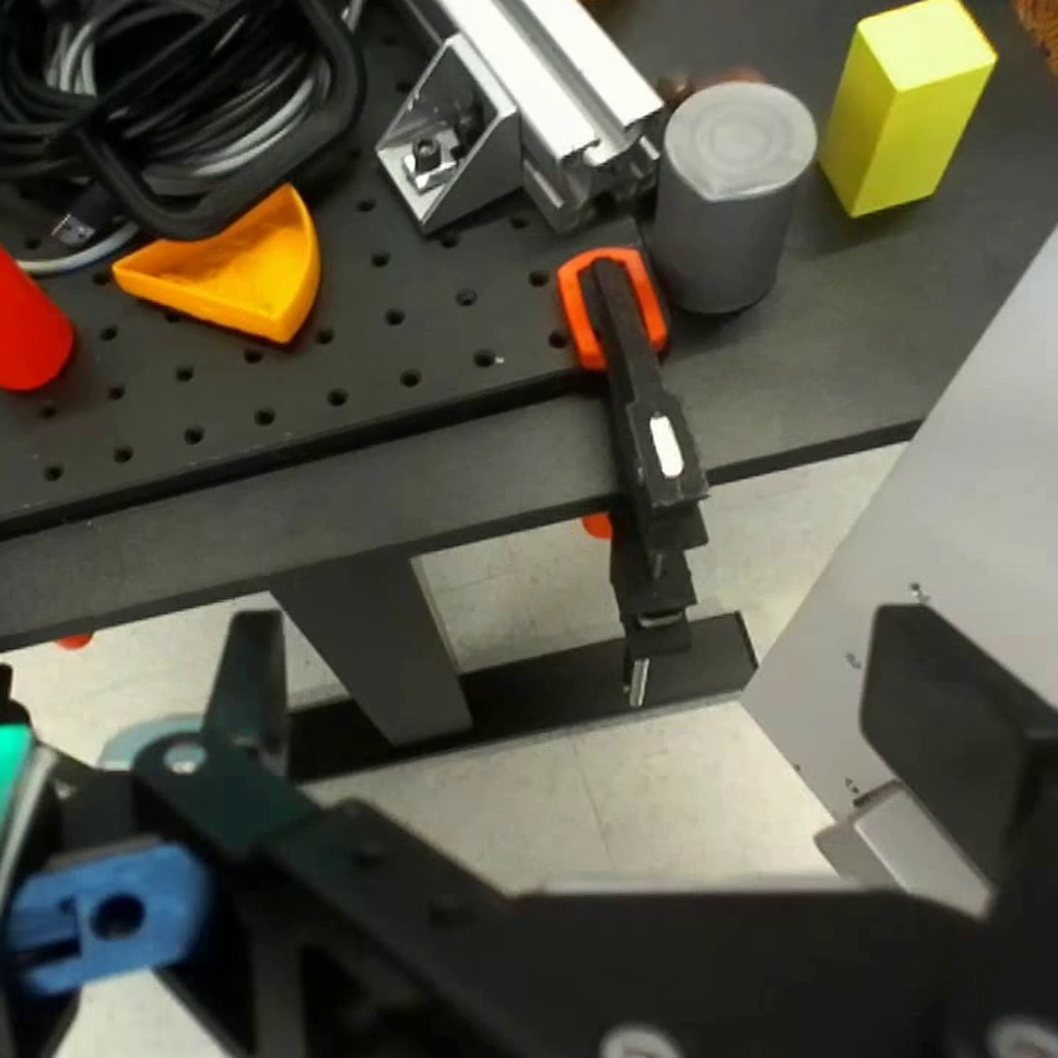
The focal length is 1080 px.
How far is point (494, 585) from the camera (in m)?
1.151
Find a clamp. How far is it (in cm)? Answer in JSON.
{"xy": [606, 291], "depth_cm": 34.8}
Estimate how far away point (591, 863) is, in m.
1.019
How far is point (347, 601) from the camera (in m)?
0.642
